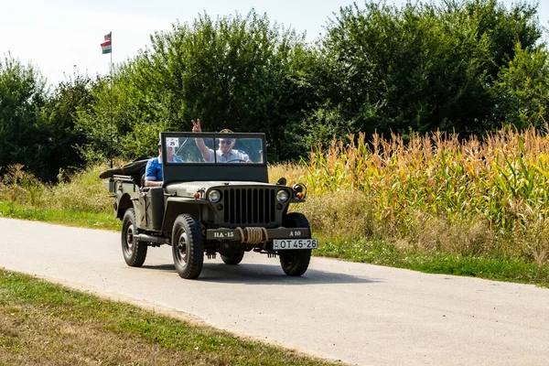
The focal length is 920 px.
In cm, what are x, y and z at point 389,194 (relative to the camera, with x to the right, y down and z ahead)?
(225, 22, 1803)

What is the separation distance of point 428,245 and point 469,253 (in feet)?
3.33

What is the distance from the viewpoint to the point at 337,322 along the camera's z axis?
8.92 meters

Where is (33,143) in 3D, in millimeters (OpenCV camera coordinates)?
(-13945, -2302, 53156)

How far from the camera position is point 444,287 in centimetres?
1168

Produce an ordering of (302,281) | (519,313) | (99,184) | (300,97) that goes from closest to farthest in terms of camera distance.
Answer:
(519,313) < (302,281) < (99,184) < (300,97)

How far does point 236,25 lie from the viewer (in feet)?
161

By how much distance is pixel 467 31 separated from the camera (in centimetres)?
4884

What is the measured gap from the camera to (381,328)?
8.58 m

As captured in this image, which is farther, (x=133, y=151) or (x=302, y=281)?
(x=133, y=151)

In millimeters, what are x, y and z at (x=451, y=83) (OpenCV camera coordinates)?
(8386, -4702, 43531)

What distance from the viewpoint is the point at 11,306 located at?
948 centimetres

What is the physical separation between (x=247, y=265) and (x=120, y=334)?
653cm

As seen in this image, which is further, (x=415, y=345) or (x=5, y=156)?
(x=5, y=156)

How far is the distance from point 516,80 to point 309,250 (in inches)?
1495

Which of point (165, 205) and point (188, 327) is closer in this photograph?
point (188, 327)

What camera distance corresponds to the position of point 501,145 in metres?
16.8

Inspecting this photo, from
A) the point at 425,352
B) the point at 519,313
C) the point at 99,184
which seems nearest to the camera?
the point at 425,352

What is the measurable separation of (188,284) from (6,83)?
44.2m

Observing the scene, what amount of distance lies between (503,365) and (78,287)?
19.7ft

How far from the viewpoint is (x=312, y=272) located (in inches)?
525

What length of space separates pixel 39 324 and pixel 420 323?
360cm

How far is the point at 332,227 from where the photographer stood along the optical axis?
1878 cm
